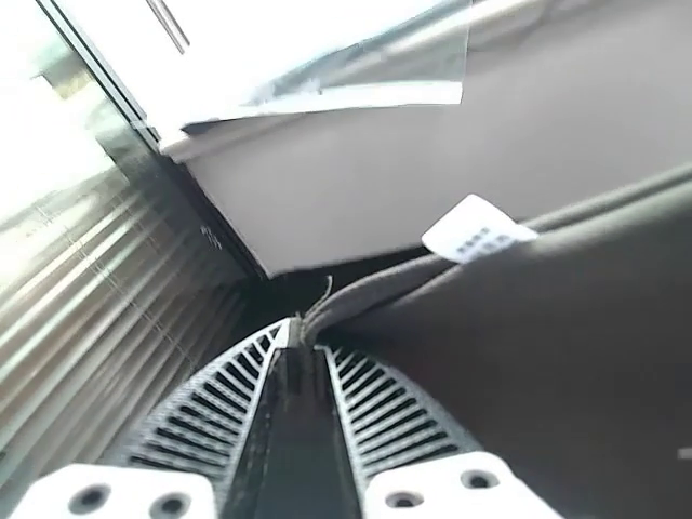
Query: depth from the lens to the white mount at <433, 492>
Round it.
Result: 7 centimeters
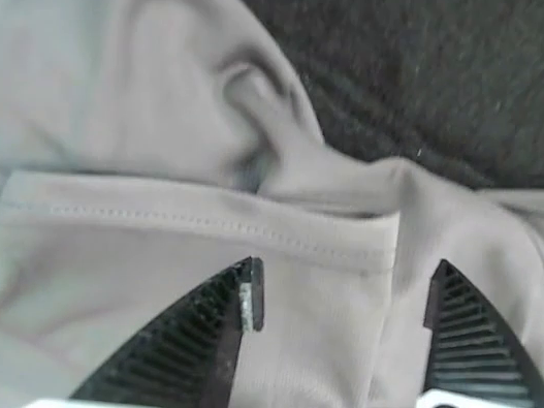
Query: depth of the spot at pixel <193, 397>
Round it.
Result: 9 centimeters
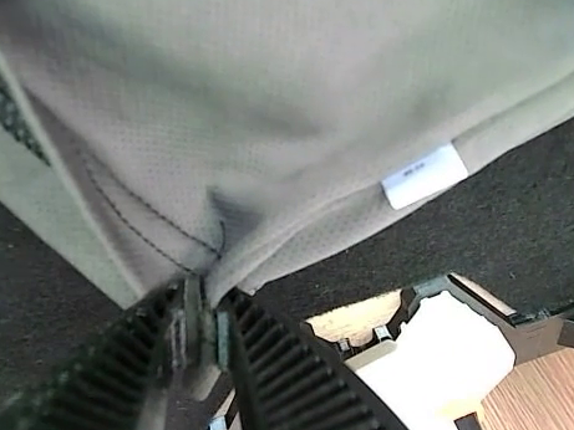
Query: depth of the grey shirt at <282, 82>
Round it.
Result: 13 centimeters
